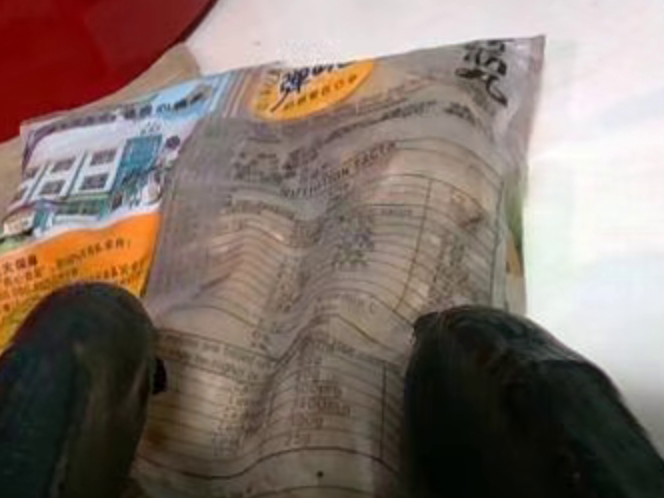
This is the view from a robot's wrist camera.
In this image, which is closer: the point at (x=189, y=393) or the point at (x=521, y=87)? point at (x=189, y=393)
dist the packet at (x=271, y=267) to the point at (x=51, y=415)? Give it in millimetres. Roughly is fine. 68
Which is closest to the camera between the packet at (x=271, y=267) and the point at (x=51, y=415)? point at (x=51, y=415)
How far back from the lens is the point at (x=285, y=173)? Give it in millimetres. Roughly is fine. 154
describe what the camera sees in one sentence A clear plastic food packet with a nutrition facts table and orange and blue printed artwork lies on a white surface between two dark gripper fingers, with something red in the top left corner.
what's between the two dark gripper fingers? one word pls packet
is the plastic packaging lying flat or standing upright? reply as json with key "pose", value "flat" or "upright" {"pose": "flat"}
